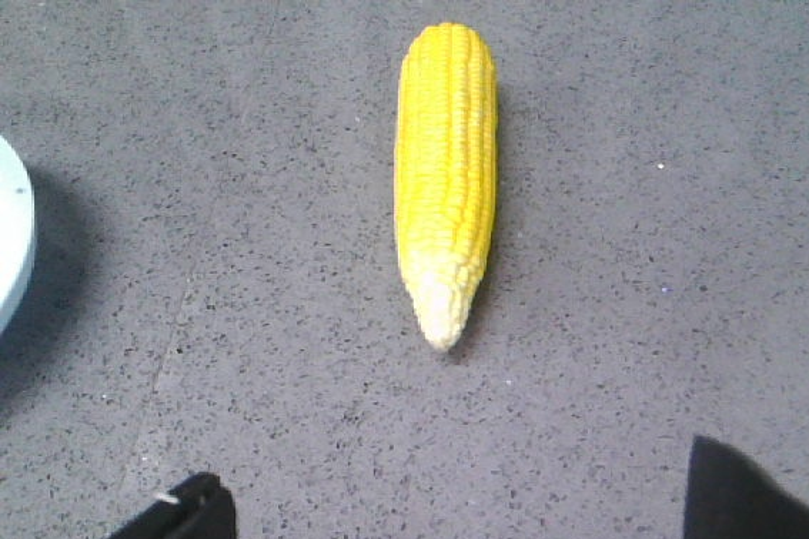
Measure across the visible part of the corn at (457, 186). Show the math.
True size ≈ 4.5 cm
Edge pixels: (395, 186), (495, 186)
Apparent size = 495 - 395 = 100 px
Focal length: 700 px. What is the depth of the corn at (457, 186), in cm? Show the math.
Distance from the camera = focal length · true size / apparent size = 700 · 4.5 / 100 = 31.5 cm
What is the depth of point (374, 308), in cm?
31.8
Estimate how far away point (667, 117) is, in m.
0.39
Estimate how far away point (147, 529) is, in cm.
9.3
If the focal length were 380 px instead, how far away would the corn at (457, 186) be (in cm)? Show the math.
Distance from the camera = focal length · true size / apparent size = 380 · 4.5 / 100 = 17.1 cm
